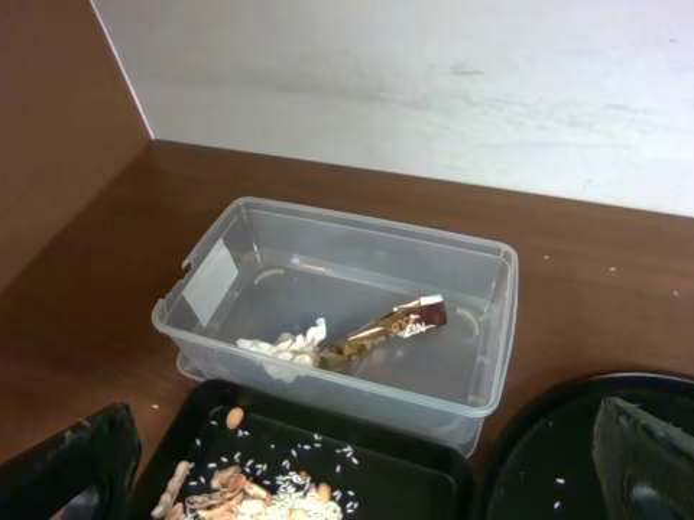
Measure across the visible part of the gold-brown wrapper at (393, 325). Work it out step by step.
Physical size ≈ 13.8 cm
Edges: (322, 353), (444, 306)
Apparent size = sqrt((444 - 322)^2 + (353 - 306)^2) = 131 px
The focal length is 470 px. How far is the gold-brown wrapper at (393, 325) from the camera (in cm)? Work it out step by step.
Distance = focal length * physical size / apparent size = 470 * 13.8 / 131 = 49.5 cm
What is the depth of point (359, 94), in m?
0.638
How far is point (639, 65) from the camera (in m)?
0.514
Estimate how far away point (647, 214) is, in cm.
63.4
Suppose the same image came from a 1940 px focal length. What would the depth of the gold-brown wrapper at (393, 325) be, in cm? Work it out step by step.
Distance = focal length * physical size / apparent size = 1940 * 13.8 / 131 = 204.4 cm
